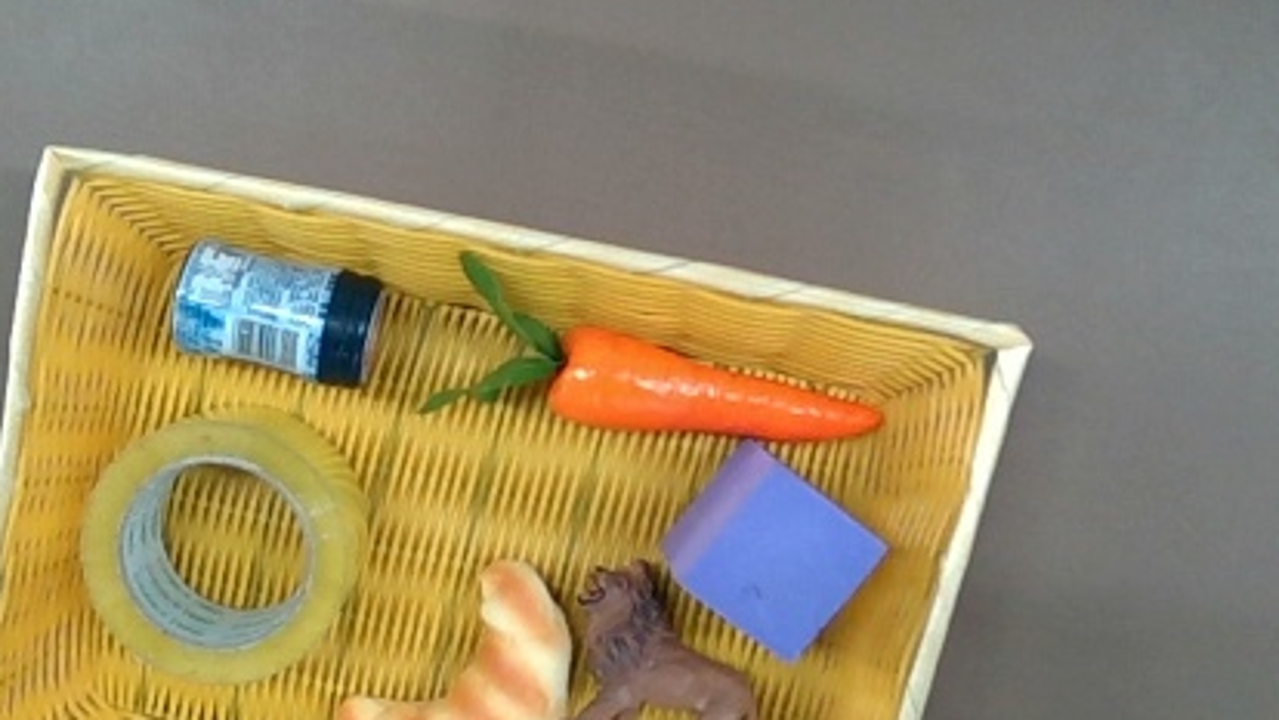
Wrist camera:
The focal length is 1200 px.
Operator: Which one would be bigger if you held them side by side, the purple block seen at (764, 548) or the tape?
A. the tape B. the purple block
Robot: A.
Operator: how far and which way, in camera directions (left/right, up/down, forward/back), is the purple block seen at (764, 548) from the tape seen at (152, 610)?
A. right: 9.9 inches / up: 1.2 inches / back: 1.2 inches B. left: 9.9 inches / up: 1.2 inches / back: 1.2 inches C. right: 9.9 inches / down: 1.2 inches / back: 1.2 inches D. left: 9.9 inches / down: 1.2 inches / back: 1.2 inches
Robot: A.
